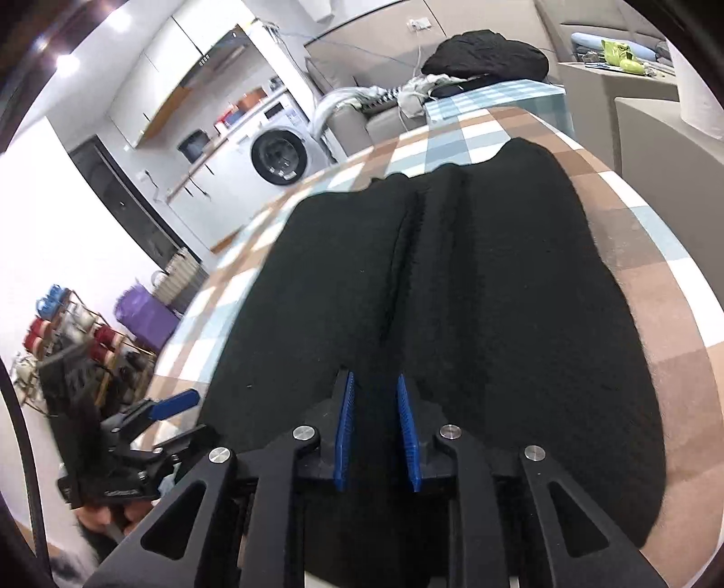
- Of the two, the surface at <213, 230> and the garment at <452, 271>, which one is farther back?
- That's the surface at <213, 230>.
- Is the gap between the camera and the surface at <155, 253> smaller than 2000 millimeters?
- no
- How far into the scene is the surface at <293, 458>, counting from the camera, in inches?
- That's 2.6 inches.
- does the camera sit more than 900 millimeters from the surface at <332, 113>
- yes
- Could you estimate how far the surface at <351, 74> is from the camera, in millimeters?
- Its depth is about 1760 millimeters.
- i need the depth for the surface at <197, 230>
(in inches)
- 111.3 inches from the camera.
